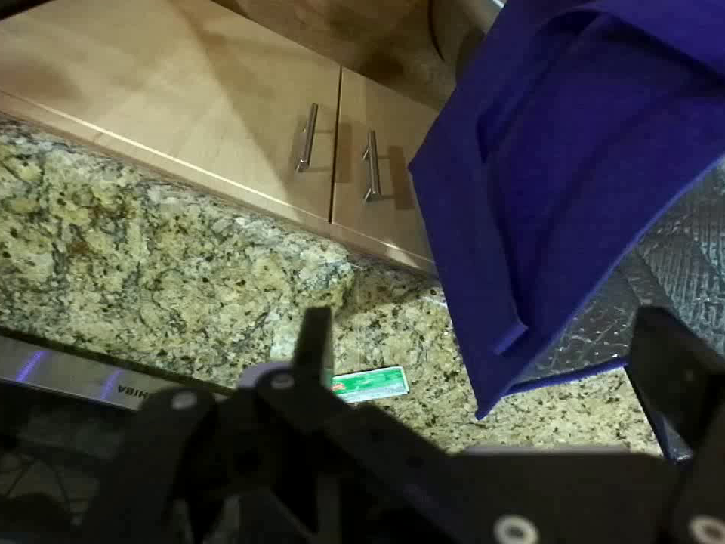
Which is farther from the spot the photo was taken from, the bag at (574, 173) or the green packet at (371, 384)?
The green packet.
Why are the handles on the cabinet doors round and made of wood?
The handles are not round wooden ones; they are straight metallic bars.
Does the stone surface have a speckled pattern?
Yes, the stone surface is speckled.
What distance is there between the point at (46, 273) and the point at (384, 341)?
0.315 meters.
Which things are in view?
Cabinets, a speckled countertop, a blue bag with a silvery lining, a small green packet, an appliance and a dark gripper.
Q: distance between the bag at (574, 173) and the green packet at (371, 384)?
0.317 meters.
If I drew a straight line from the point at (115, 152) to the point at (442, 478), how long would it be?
0.447 meters.
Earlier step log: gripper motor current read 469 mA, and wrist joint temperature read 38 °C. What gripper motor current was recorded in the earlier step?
469 mA
